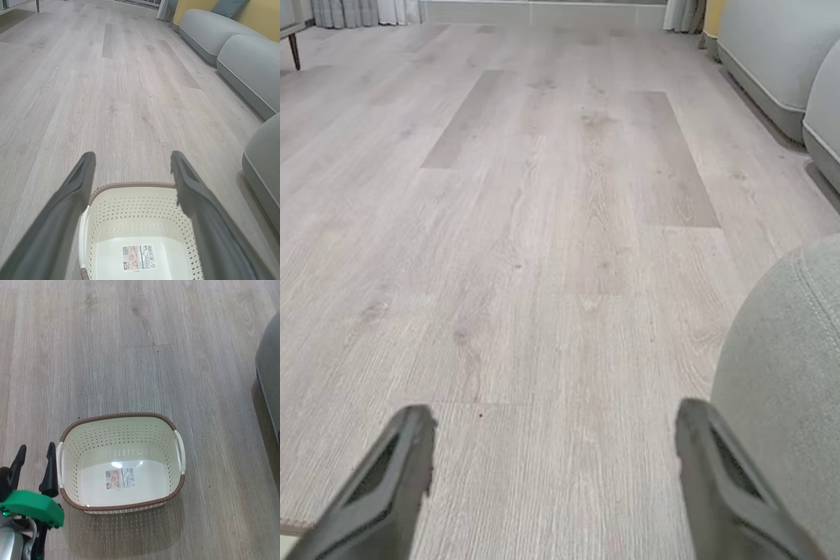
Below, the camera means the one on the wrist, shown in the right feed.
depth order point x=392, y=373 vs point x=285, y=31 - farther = Point x=285, y=31
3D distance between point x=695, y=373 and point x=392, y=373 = 1.5 ft
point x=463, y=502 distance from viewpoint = 2.3 ft
